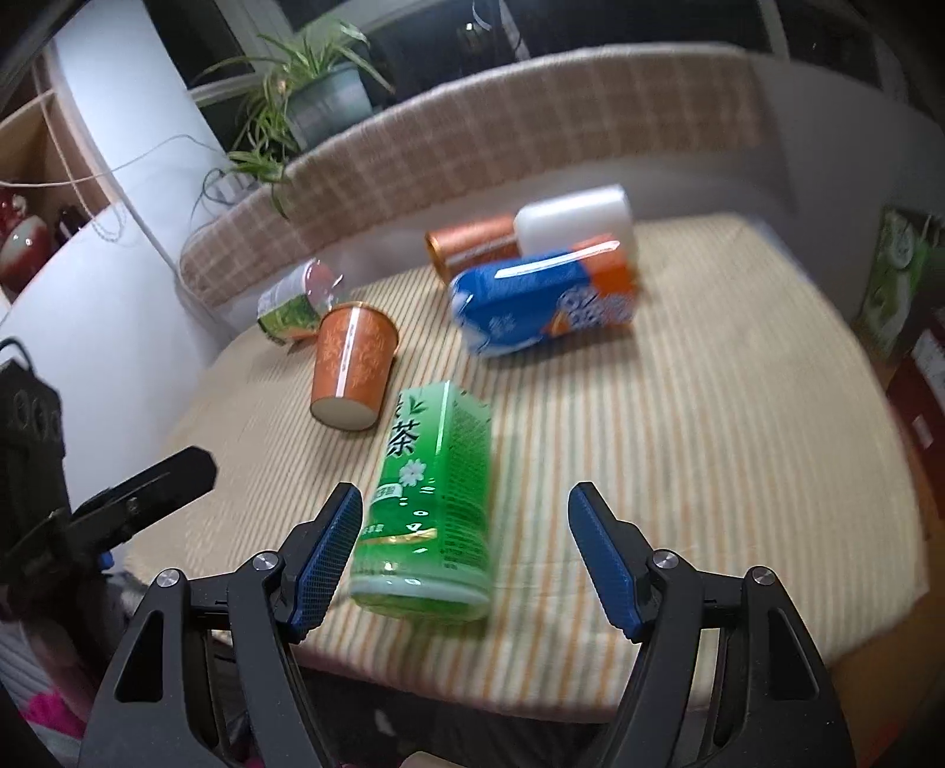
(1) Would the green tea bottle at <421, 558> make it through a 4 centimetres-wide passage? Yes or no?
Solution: no
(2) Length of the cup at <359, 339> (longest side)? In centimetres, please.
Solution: 10.4
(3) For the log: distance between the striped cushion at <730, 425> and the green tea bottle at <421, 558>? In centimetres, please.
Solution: 18.5
